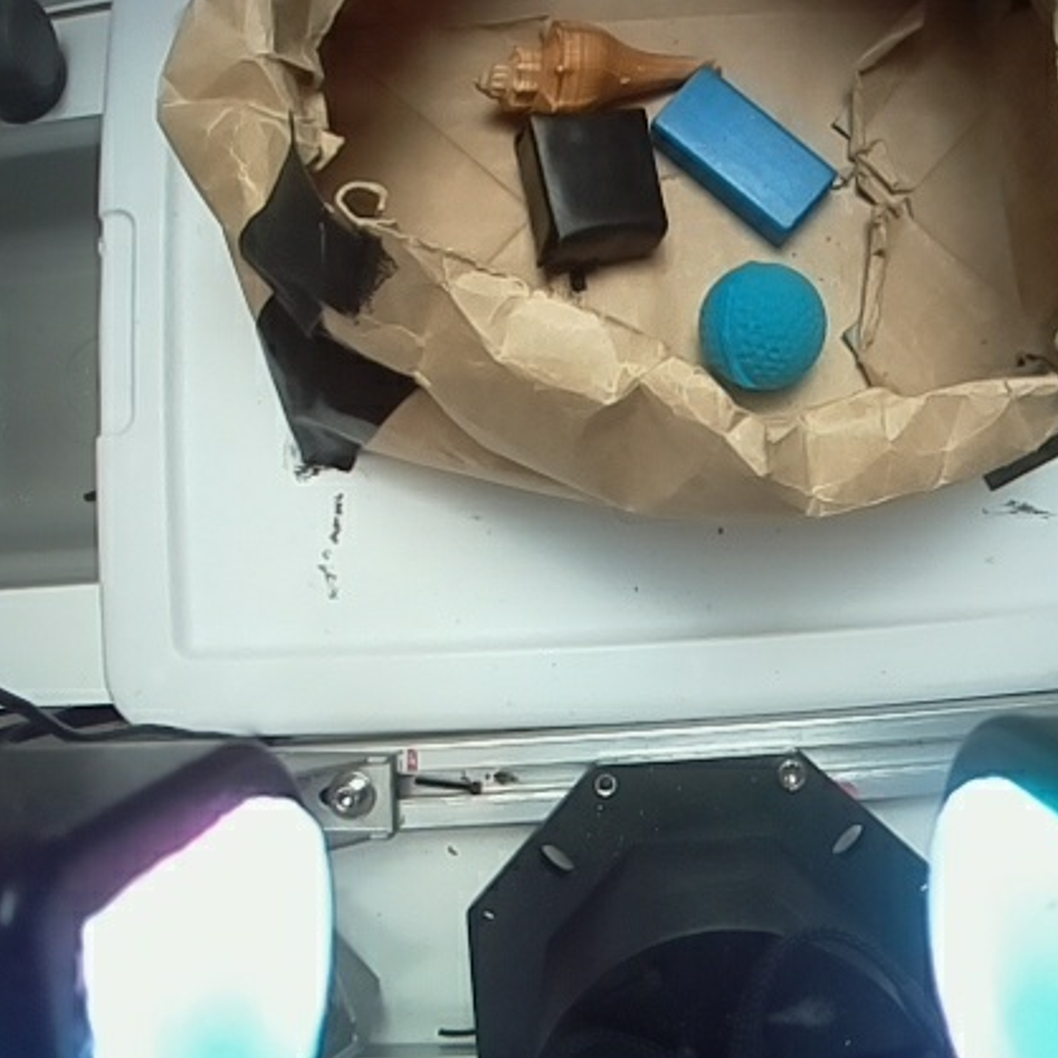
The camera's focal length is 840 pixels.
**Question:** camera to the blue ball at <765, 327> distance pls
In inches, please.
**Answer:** around 10.5 inches

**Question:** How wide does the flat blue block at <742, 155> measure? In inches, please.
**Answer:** around 1.3 inches

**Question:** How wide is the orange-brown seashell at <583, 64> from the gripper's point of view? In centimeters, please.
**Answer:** around 2.7 centimeters

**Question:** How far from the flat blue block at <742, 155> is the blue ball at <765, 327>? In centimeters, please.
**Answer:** around 6.8 centimeters

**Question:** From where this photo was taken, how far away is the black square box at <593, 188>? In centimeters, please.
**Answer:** around 27.3 centimeters

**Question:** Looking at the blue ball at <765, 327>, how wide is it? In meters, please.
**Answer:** around 0.041 meters

